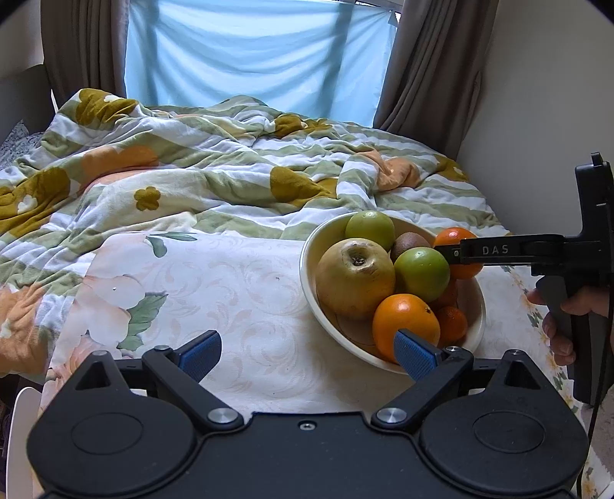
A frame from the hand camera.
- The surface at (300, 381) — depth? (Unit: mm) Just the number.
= 216
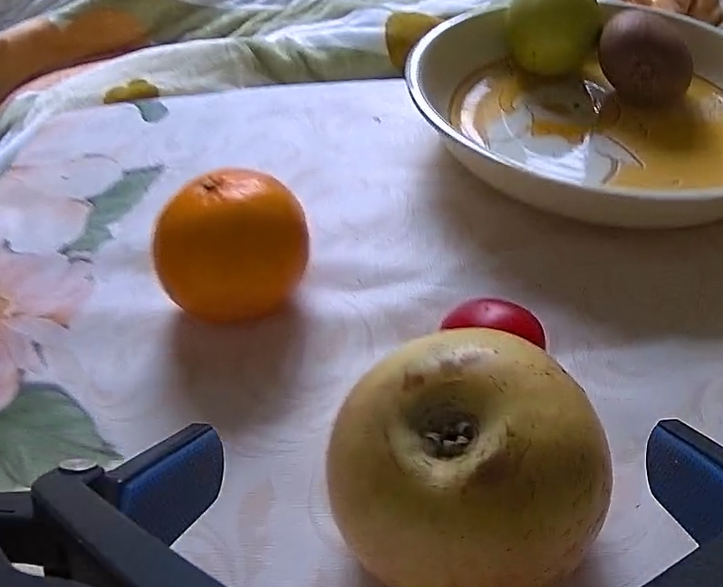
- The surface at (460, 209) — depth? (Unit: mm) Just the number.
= 280
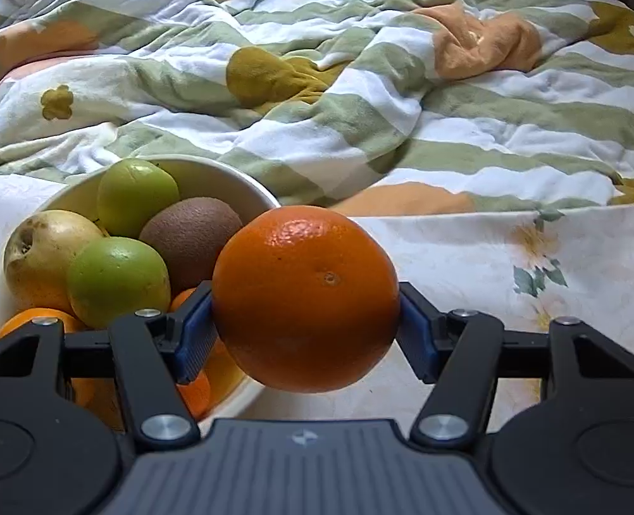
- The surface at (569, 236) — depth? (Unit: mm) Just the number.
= 281
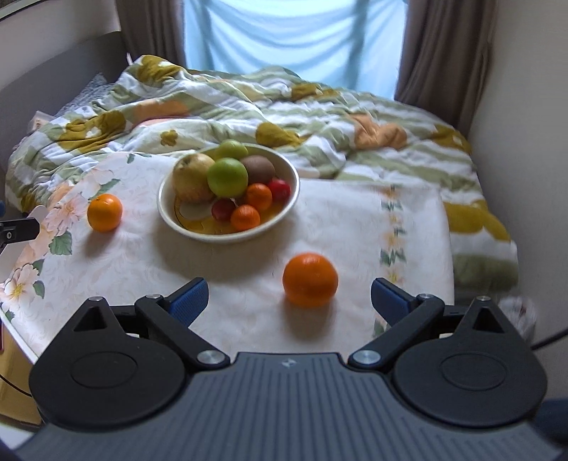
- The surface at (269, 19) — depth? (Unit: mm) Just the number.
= 1192
